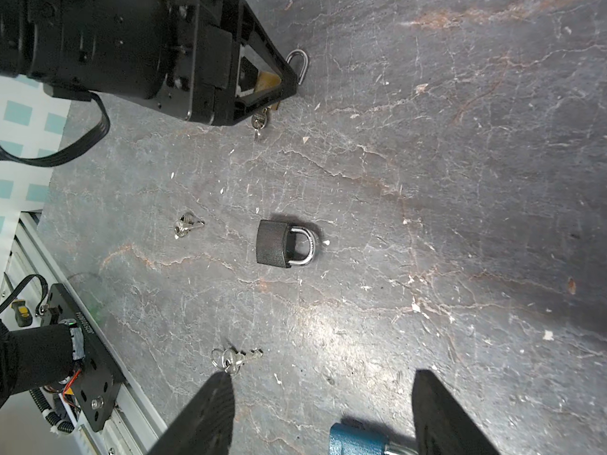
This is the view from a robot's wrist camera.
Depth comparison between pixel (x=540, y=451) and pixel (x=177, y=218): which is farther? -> pixel (x=177, y=218)
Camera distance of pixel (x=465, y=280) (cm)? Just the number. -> 17.0
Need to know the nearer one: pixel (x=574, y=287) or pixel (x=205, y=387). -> pixel (x=205, y=387)
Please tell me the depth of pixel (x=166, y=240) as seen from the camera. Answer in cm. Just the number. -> 33.3
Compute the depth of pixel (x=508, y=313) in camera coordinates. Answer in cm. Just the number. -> 15.8
